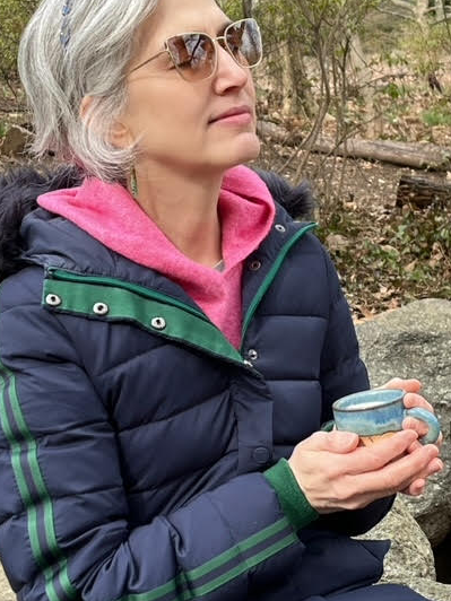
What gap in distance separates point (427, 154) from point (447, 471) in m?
6.51

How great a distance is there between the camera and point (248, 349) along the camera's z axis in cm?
171

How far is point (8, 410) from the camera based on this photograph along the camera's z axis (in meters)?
1.51

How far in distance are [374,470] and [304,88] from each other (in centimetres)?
685

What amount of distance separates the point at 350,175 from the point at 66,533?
26.8 feet

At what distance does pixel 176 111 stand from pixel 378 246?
546 cm

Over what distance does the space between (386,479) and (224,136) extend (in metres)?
0.67

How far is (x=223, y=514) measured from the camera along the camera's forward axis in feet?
4.94

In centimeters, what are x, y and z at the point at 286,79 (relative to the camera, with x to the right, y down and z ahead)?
(52, -190, 807)

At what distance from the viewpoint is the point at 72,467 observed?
1491 mm

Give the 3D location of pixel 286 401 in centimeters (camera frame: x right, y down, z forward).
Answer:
(11, 19, 173)

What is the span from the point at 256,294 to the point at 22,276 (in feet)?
1.40

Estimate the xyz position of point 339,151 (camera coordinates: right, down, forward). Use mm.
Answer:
(1106, -1440, 9094)

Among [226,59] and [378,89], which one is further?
[378,89]

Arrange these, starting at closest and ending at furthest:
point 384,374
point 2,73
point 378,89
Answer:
point 384,374 → point 378,89 → point 2,73

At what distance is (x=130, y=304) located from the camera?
159 cm

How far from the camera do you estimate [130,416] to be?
1.60 m

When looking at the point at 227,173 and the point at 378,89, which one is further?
the point at 378,89

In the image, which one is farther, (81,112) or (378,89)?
(378,89)

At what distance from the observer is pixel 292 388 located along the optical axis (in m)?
1.75

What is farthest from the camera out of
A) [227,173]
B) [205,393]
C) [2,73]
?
[2,73]

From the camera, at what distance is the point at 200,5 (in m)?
1.75

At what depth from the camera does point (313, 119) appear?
8020mm
